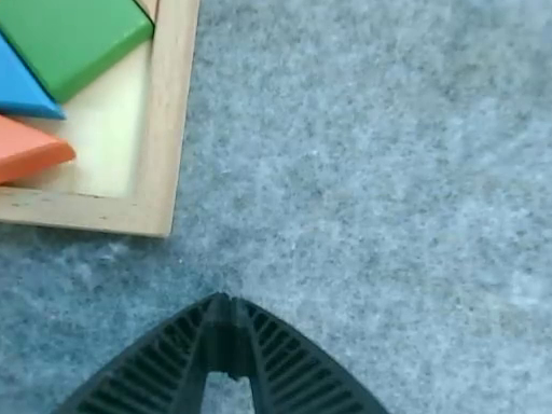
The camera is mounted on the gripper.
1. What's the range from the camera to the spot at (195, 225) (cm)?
13.9
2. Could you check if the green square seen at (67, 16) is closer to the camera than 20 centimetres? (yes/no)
yes
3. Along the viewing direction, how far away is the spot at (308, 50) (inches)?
5.8
